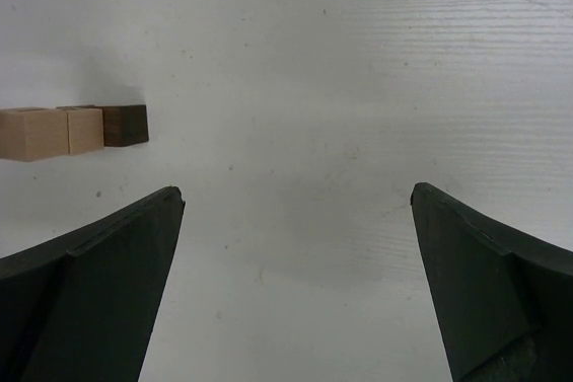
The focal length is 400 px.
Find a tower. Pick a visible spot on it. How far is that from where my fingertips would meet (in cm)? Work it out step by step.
Where the fingertips would meet: pixel (296, 193), depth ≈ 14.9 cm
Tower: pixel (85, 130), depth ≈ 27.4 cm
Forward = object depth - fingertip depth = 27.4 - 14.9 = 12.5 cm
Right of the fingertips ≈ -15.0 cm
Down from the fingertips ≈ -2.7 cm
Straight-line distance = √(forward² + right² + down²) = √(12.5² + (-15.0)² + (-2.7)²) = 19.7 cm
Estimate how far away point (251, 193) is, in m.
0.297
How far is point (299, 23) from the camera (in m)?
0.268
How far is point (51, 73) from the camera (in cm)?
33.3
